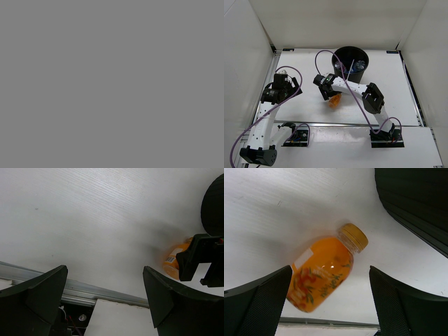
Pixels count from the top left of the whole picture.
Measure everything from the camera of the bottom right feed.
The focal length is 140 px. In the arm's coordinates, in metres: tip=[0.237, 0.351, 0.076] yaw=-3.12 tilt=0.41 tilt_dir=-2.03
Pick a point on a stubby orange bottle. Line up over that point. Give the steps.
Stubby orange bottle: at (324, 273)
Where the gripper would land: (330, 268)
Offset right in the image ~ -0.007 m
Offset up in the image ~ -0.004 m
Image right, in the arm's axes = (cos(yaw), sin(yaw)) = (cos(-3.12), sin(-3.12)) = (-1.000, -0.022)
Image up, in the arm's axes = (-sin(yaw), cos(yaw)) = (0.022, -1.000)
Move = offset right * image right + offset up * image up = -0.007 * (-1.000, -0.022) + (-0.004) * (0.022, -1.000) = (0.007, 0.004) m
Target = tip + move = (0.237, 0.351) + (0.007, 0.004) = (0.244, 0.355) m
Distance to move = sqrt(0.007**2 + 0.004**2) = 0.008 m
Already lined up (within 0.02 m)? 0.008 < 0.02, so yes
